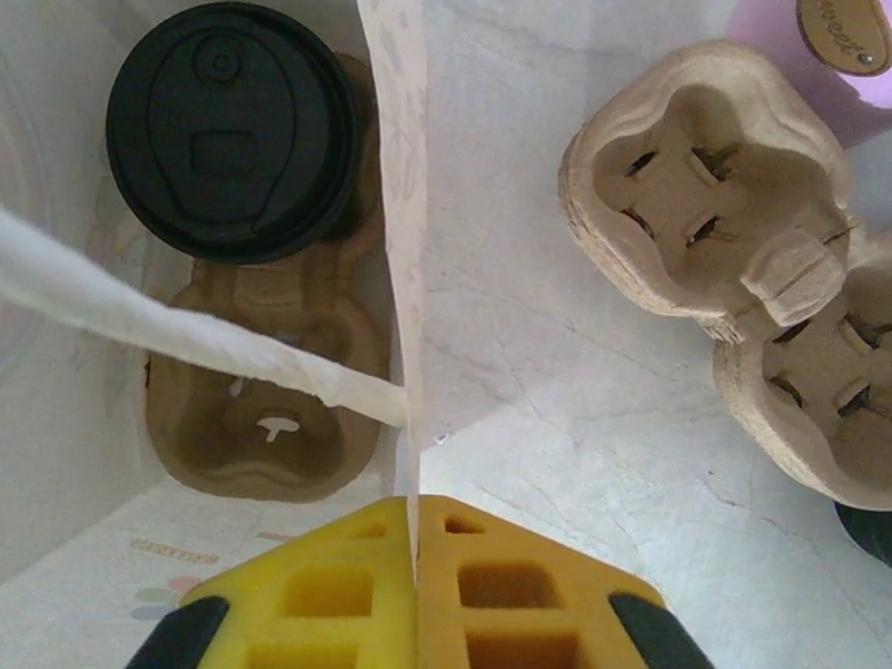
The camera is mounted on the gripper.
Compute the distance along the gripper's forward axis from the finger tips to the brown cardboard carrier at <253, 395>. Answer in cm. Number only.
17.9

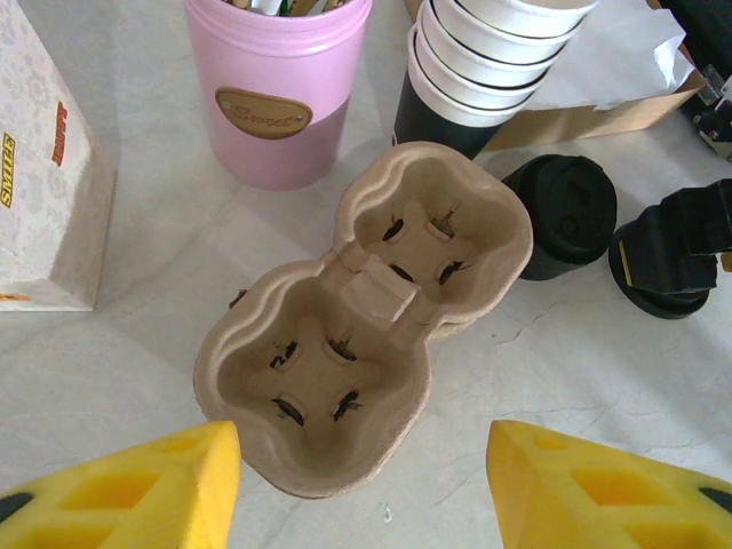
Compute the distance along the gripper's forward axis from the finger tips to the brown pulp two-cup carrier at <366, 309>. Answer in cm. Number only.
14.2

